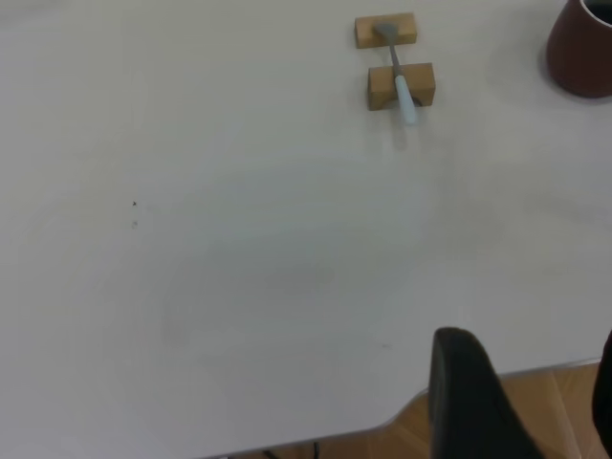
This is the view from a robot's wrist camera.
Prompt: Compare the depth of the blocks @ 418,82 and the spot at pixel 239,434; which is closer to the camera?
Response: the spot at pixel 239,434

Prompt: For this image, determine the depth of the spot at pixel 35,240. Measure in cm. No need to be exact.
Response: 53 cm

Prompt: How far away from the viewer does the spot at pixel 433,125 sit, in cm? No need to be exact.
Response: 56 cm

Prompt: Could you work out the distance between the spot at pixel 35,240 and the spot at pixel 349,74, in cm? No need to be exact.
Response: 34 cm

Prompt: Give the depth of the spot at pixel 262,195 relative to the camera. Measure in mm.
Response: 537 mm

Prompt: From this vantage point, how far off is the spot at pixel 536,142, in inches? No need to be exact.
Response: 21 in

